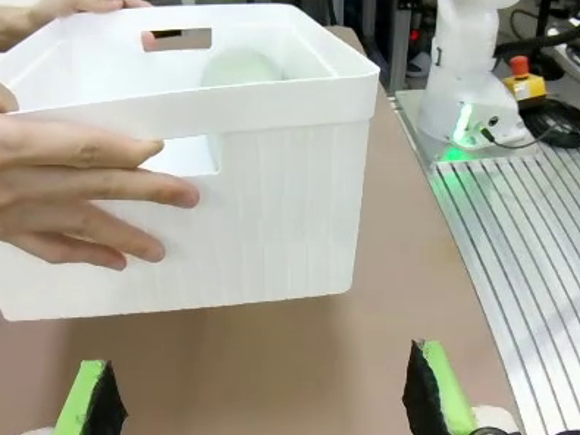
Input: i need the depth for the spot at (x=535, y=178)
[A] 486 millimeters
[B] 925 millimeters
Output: B
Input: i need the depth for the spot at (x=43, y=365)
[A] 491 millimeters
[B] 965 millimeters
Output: A
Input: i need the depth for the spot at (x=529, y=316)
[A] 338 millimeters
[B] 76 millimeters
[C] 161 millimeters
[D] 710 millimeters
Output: D
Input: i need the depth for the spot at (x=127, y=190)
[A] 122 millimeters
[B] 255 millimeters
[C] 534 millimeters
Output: B
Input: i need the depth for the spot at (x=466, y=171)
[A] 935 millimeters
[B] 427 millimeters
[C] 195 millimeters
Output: A
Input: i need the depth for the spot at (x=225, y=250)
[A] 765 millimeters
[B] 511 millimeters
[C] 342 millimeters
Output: C
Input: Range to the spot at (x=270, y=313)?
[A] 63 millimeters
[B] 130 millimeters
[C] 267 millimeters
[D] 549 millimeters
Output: D
